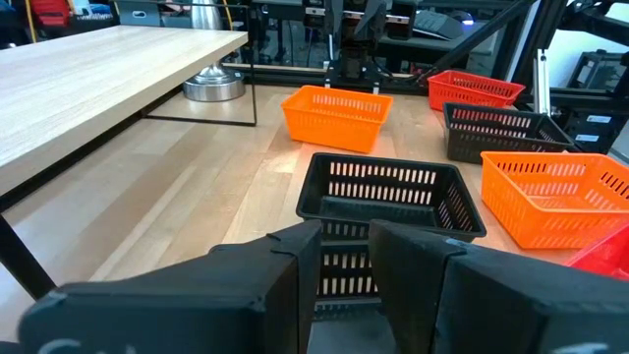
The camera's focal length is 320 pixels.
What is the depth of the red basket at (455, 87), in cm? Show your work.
Actual span ≈ 20.1 cm
Edges: (428, 91), (523, 86)
Apparent span = √((523 - 428)² + (91 - 86)²) = 95 px
Depth = focal length × actual span / apparent span = 320 × 20.1 / 95 = 67.7 cm
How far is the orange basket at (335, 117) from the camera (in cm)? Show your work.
Actual span ≈ 15.3 cm
Edges: (284, 111), (380, 125)
Apparent span = √((380 - 284)² + (125 - 111)²) = 97 px
Depth = focal length × actual span / apparent span = 320 × 15.3 / 97 = 50.5 cm
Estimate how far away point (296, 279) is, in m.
0.061
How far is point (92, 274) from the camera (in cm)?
27.8
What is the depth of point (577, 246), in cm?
33.1
